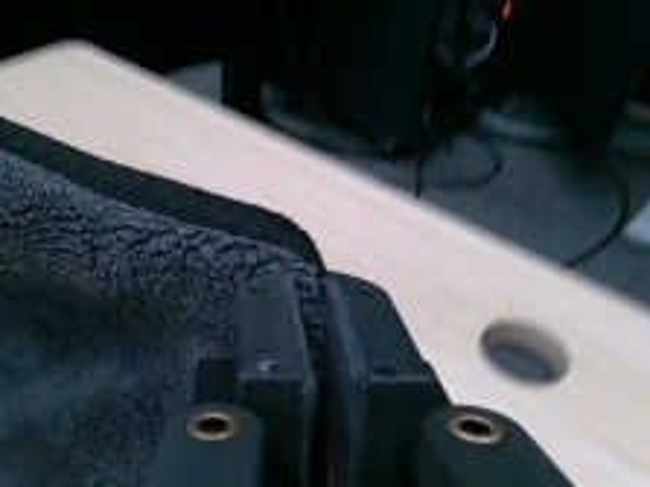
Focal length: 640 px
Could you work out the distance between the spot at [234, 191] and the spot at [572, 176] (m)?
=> 1.665 meters or so.
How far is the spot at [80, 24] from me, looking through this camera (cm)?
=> 135.9 centimeters or so.
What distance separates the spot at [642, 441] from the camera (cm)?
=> Maybe 33.9 centimeters.
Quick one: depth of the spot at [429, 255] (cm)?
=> The camera is 44.1 centimeters from the spot at [429, 255].
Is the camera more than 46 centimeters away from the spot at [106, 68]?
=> yes
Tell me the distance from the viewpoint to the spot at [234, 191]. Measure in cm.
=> Approximately 47.5 centimeters.
